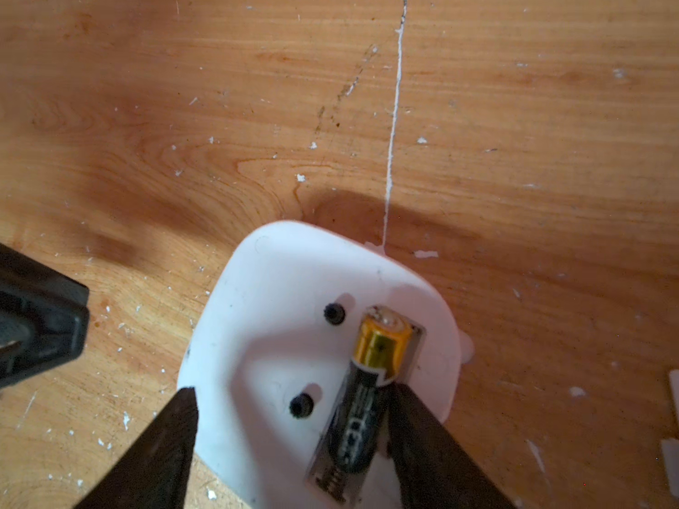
<question>how to center the jaws on the battery @ (368, 388)? left or right, up or down, how much
(Unit: cm) Answer in a sentence.</question>
<answer>Relative to where the gripper currently aims, the battery @ (368, 388) lies 2.0cm to the right and 1.0cm up.</answer>
<question>How far must the jaws travel forward to reach the level of the alarm @ (283, 302) (cm)? Answer in a sentence.</question>
<answer>Counting only the direction the gripper points, the alarm @ (283, 302) is ahead of the jaw tips by 2.4cm.</answer>
<question>Is the alarm @ (283, 302) on the gripper's line, within 3cm? Yes or no?</question>
<answer>yes</answer>
